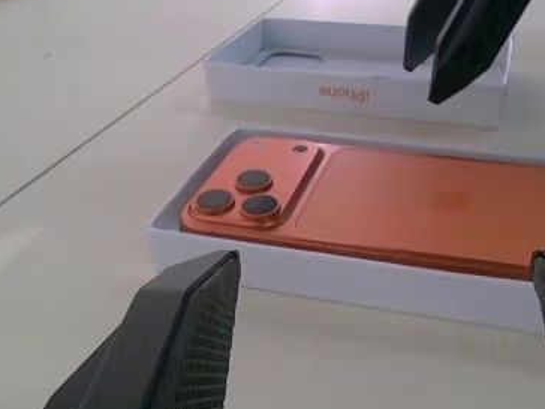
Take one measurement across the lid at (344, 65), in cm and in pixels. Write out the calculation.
Real size ≈ 18.6 cm
Endpoints: (213, 52), (506, 81)
Size in pixels = √((506 - 213)² + (81 - 52)²) = 294 px
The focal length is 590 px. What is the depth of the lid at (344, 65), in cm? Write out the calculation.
Distance = focal length × real size / size in pixels = 590 × 18.6 / 294 = 37.3 cm
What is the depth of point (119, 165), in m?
0.311
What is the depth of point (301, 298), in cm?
21.9
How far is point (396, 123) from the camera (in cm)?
34.4
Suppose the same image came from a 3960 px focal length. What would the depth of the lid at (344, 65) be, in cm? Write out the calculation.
Distance = focal length × real size / size in pixels = 3960 × 18.6 / 294 = 250.5 cm
